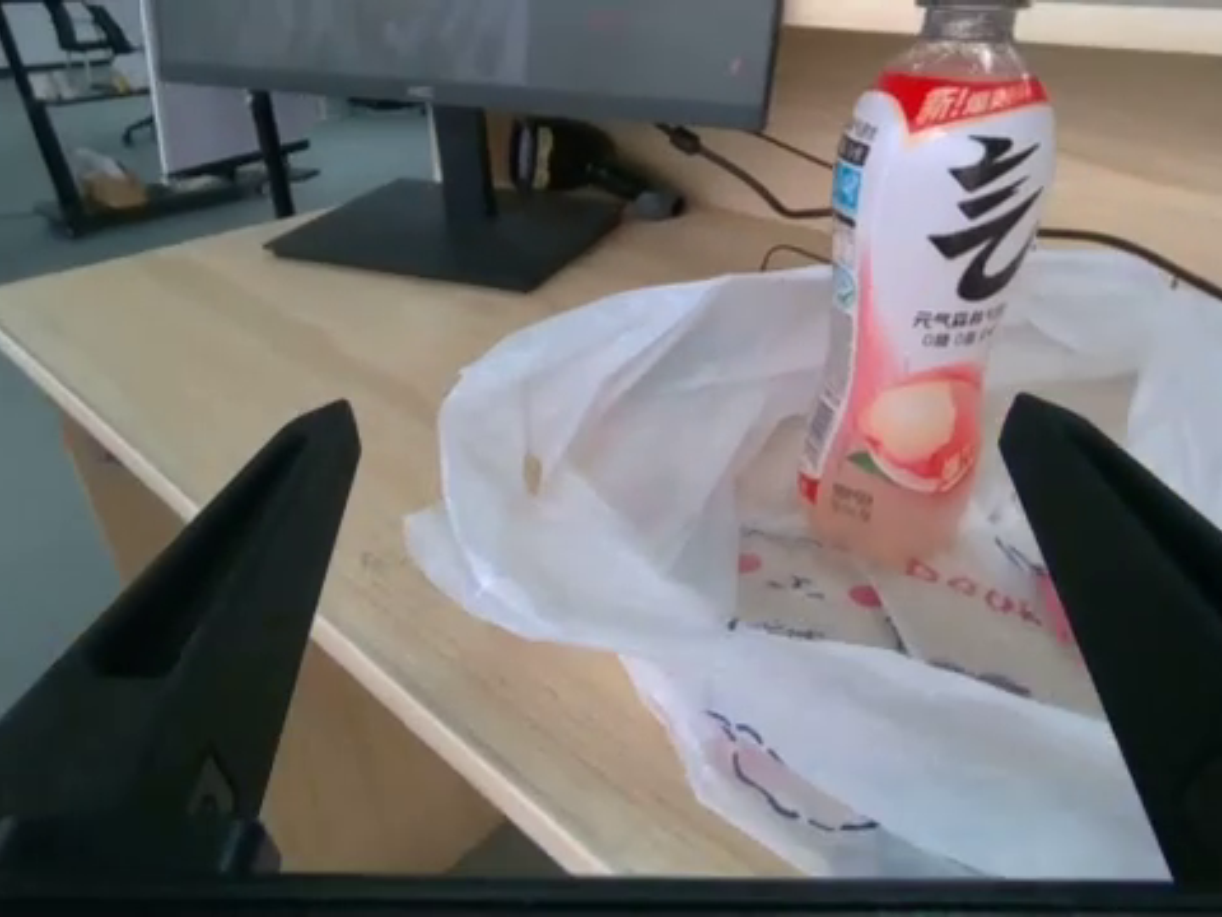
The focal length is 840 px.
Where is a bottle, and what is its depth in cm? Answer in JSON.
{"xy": [943, 179], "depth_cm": 24.8}
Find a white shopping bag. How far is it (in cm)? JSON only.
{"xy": [874, 701], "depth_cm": 22.1}
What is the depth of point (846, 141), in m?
0.267
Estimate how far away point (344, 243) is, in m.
0.645
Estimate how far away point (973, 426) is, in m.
0.306
